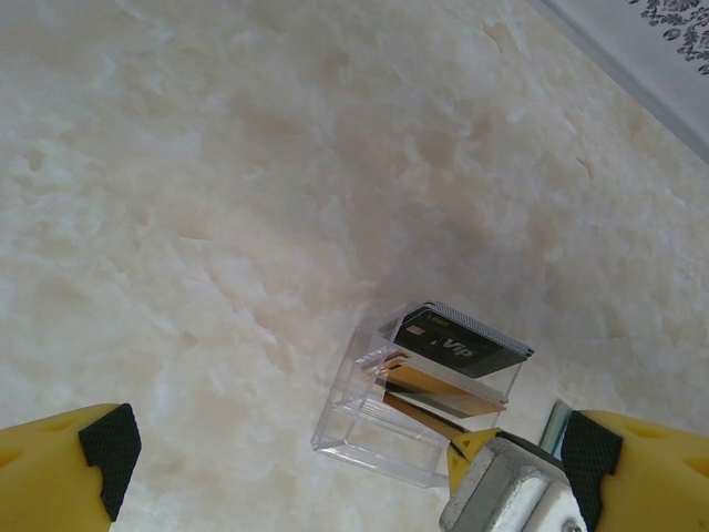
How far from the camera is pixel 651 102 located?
49.2cm

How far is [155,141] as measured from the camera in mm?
296

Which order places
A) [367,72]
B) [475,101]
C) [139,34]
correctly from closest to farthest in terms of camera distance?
1. [139,34]
2. [367,72]
3. [475,101]

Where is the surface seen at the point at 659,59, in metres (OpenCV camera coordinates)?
(0.341, -0.229, 0.470)

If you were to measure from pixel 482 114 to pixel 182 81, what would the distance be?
0.26m

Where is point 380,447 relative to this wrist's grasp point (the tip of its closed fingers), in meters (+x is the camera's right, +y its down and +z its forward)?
(0.025, 0.101, 0.239)

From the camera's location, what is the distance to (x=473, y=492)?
151 millimetres

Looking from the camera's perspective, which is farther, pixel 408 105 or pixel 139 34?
pixel 408 105

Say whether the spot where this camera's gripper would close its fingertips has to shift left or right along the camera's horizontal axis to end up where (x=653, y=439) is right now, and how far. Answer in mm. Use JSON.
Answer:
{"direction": "right", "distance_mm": 52}

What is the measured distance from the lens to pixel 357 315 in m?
0.34

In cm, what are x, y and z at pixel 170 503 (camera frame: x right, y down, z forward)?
(-11.4, 15.1, 27.8)

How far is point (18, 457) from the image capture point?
0.224ft

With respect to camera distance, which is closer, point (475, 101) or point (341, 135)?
point (341, 135)

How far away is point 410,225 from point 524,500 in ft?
0.82

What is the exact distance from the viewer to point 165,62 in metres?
0.30

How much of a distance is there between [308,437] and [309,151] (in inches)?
8.39

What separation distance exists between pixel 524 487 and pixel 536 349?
28.5 centimetres

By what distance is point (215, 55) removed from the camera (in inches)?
12.44

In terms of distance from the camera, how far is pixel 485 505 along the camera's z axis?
0.14 meters

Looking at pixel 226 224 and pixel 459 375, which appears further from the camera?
pixel 226 224

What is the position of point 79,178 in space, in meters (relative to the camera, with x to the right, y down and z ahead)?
(-0.172, -0.058, 0.277)

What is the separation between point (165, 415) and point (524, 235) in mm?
333

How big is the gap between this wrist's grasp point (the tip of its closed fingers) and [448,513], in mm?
89

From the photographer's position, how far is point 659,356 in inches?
17.93

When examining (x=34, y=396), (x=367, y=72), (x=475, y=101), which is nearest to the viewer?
(x=34, y=396)

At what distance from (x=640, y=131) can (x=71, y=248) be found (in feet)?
1.83

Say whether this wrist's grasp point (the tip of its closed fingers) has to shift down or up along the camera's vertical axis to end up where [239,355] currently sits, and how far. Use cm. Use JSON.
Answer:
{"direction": "down", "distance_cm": 2.5}
